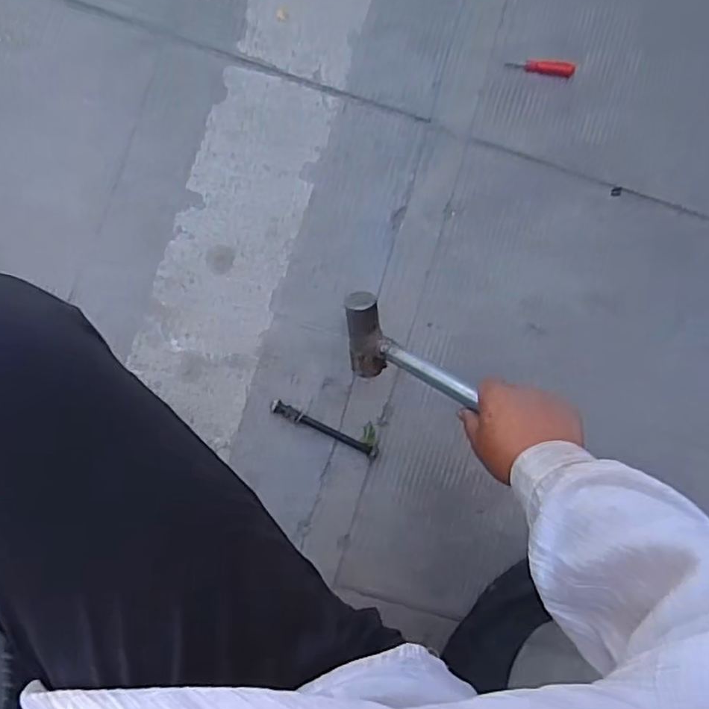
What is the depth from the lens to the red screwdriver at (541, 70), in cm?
78.2
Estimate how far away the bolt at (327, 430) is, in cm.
71.7
